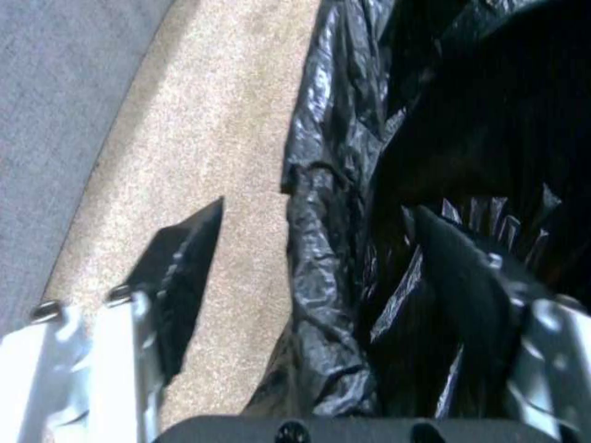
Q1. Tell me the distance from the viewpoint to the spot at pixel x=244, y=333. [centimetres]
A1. Roughly 32.9 cm

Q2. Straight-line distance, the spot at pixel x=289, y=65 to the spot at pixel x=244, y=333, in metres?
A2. Roughly 0.268 m

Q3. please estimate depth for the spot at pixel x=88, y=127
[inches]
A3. Roughly 14.2 in

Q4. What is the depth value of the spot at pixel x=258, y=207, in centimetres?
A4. Roughly 36.3 cm

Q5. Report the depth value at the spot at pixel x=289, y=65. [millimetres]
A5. Roughly 411 mm

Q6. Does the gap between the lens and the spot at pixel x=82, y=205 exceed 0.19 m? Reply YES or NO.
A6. YES

